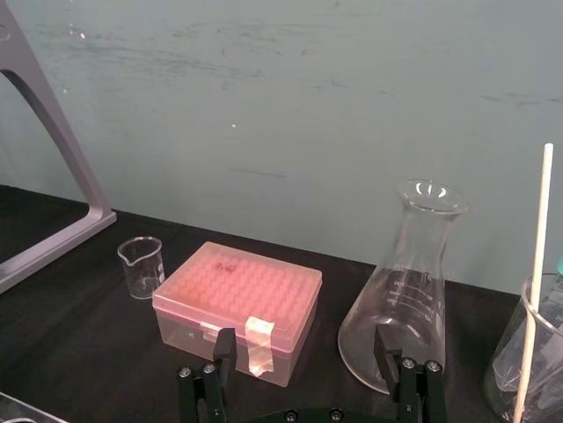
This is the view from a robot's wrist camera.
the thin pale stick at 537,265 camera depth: 235 mm
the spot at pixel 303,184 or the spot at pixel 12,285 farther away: the spot at pixel 303,184
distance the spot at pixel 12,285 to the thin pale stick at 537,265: 454 mm
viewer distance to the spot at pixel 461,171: 570 mm
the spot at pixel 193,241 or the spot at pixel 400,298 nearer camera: the spot at pixel 400,298
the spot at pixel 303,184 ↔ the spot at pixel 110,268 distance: 391 mm
